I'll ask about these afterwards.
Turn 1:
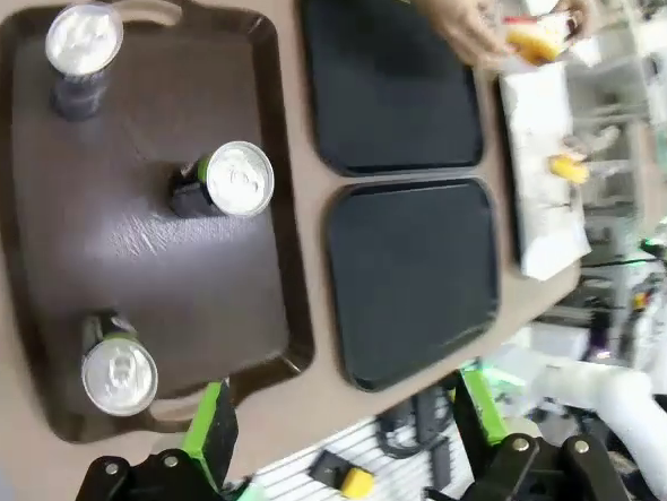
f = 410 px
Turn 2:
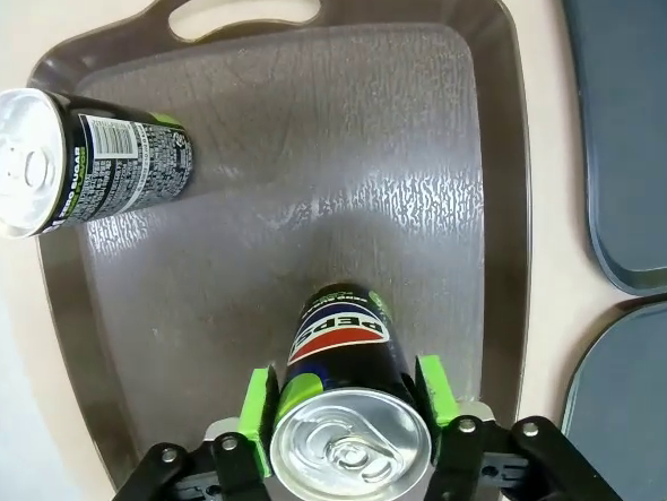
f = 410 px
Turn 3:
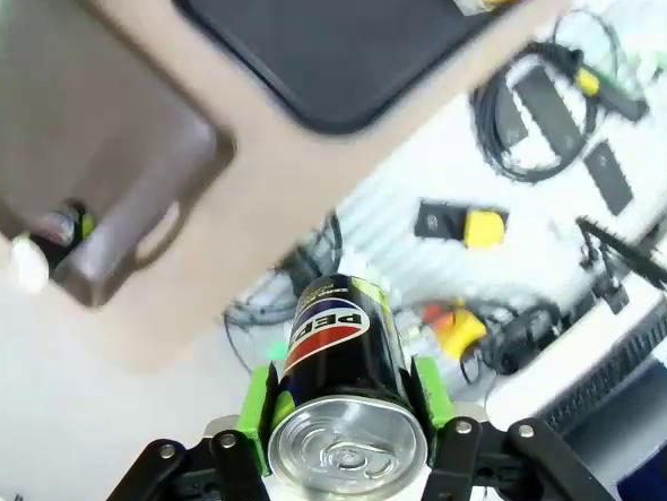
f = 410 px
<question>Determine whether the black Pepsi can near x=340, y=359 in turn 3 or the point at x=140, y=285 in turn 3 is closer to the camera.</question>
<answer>the black Pepsi can near x=340, y=359 in turn 3</answer>
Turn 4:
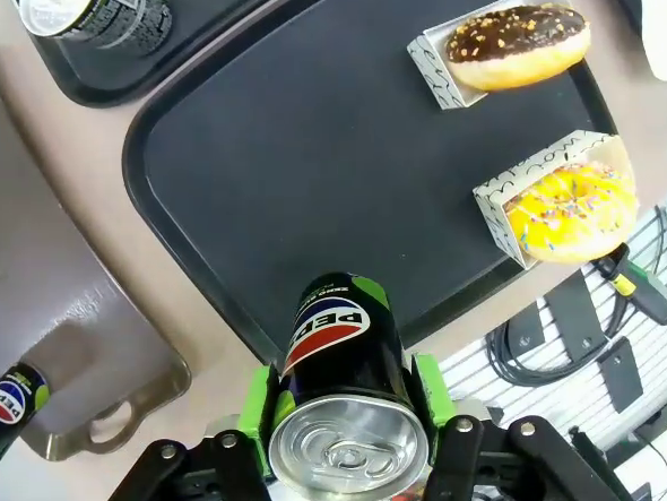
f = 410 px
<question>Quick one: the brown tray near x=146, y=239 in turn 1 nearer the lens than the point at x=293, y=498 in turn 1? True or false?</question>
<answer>true</answer>
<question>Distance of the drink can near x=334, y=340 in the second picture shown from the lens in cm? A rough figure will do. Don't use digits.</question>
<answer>fourteen centimetres</answer>
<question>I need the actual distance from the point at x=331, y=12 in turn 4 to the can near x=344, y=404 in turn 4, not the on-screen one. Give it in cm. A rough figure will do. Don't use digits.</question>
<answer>twenty-five centimetres</answer>
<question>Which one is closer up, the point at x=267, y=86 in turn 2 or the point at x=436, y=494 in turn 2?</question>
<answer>the point at x=436, y=494 in turn 2</answer>
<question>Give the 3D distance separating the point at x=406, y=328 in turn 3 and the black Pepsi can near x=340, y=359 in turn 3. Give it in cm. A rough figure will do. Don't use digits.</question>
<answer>fifty-three centimetres</answer>
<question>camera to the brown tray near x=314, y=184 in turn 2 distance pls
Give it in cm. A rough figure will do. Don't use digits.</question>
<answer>twenty-two centimetres</answer>
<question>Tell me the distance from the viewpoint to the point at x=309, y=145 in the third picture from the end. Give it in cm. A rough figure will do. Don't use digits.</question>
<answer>twenty-one centimetres</answer>
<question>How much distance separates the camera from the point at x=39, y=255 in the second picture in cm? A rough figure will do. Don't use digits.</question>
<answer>twenty-one centimetres</answer>
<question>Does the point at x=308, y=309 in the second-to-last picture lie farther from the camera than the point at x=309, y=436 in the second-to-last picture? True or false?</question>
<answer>true</answer>
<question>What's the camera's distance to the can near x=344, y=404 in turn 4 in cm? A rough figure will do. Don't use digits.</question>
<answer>ten centimetres</answer>
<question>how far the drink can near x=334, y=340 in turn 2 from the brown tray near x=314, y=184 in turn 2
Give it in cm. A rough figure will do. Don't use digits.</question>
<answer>ten centimetres</answer>
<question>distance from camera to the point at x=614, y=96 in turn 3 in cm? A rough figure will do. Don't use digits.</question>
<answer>fifty-one centimetres</answer>
